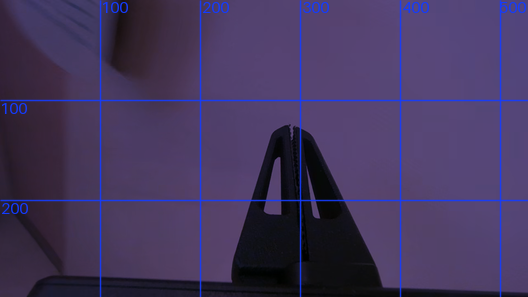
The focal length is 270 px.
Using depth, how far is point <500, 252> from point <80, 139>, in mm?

406 millimetres

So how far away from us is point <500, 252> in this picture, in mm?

140 millimetres

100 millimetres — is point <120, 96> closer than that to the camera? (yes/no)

no

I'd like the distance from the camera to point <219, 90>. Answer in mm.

190 millimetres

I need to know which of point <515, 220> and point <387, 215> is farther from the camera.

point <387, 215>

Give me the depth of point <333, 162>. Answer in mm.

168 millimetres

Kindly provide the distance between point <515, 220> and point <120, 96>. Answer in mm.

302 millimetres

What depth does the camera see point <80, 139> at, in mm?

326 millimetres

